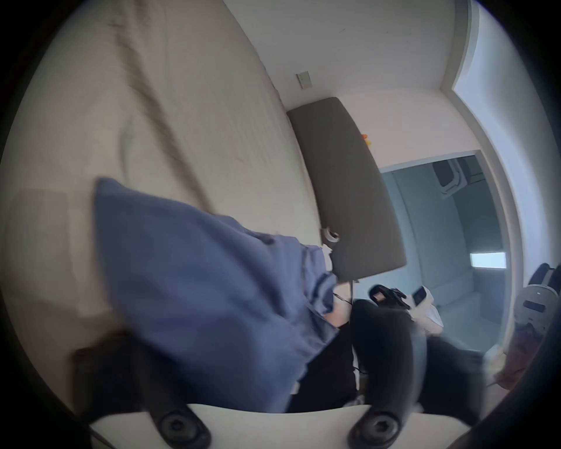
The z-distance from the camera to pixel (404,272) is 11 feet.
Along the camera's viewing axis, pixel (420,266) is 11 feet out.
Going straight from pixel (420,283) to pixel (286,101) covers 16 feet.
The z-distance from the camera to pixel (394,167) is 3 feet.
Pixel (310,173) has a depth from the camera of 4 feet.
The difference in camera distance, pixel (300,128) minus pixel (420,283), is -7 feet.
